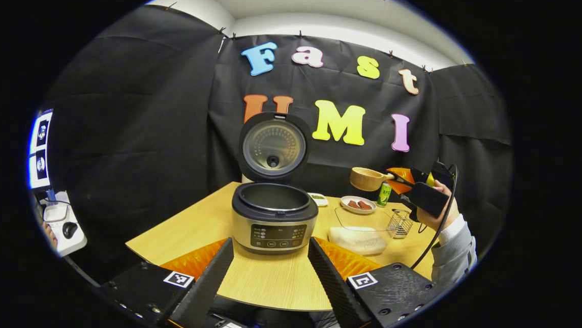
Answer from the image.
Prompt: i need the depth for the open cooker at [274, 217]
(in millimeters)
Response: 308 millimeters

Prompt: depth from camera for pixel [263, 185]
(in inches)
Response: 18.6 inches

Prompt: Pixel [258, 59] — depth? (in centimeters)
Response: 94.1 centimeters

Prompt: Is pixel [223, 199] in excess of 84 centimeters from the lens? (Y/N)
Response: N

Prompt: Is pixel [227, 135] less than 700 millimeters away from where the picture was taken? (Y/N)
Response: N

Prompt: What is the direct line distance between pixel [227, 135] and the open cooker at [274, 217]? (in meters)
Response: 0.827 meters

